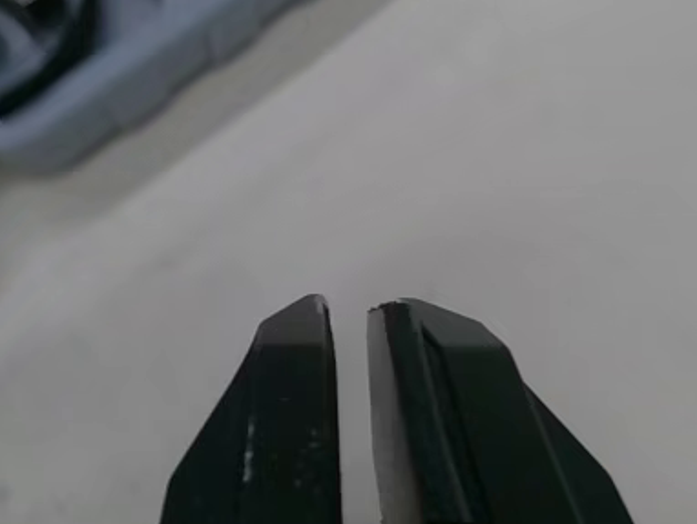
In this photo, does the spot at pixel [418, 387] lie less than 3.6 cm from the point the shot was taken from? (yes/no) no
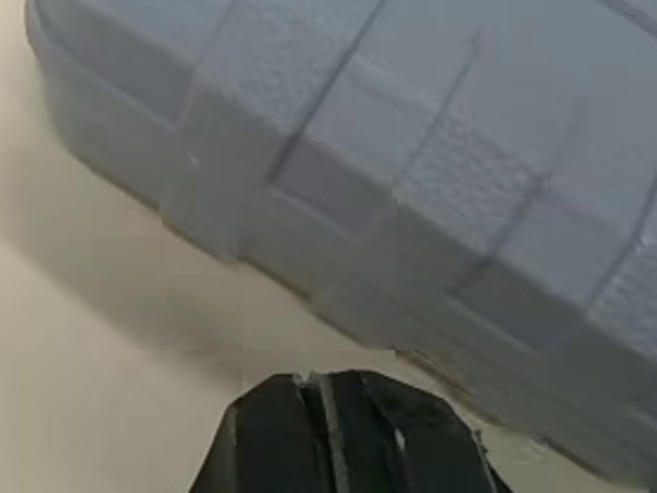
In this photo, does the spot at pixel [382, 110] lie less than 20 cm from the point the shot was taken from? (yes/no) yes
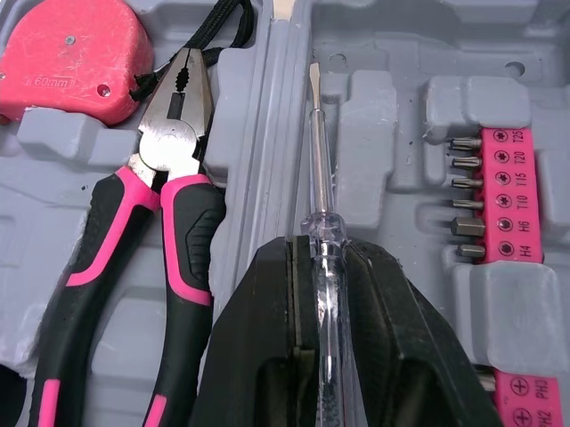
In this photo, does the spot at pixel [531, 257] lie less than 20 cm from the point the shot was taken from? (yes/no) yes
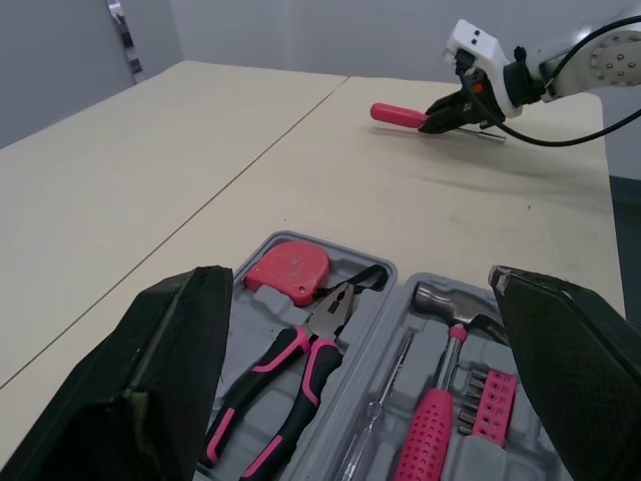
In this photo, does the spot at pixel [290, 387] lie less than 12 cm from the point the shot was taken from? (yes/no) no
